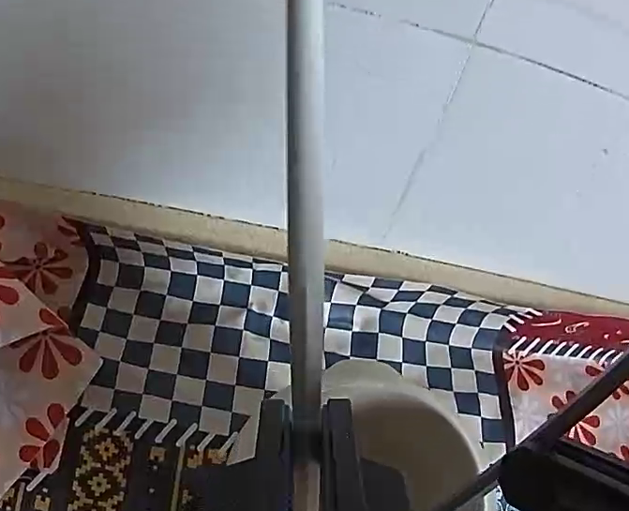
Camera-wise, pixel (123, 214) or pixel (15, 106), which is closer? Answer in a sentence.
Pixel (15, 106) is closest.
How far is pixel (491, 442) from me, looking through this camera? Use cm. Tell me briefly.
Maybe 29.4 centimetres.
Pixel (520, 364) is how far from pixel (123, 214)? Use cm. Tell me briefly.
About 24.5 centimetres apart.
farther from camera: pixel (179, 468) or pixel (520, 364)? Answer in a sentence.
Pixel (520, 364) is the farther one.
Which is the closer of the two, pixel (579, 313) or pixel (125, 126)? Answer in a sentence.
Pixel (125, 126) is nearer the lens.
